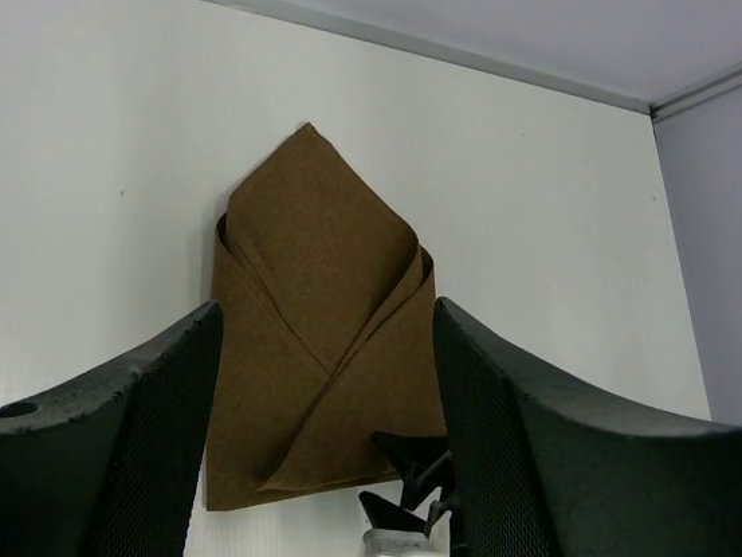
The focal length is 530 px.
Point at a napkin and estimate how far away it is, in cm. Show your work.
Position in the image: (314, 220)
Edge pixels: (325, 138), (325, 490)
Apparent size = 490 - 138 = 352 px
Actual size: about 32.8 cm
Depth = focal length * actual size / apparent size = 530 * 32.8 / 352 = 49.4 cm
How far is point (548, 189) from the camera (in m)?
0.674
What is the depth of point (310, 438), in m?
0.453
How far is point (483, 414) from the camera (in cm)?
9.7
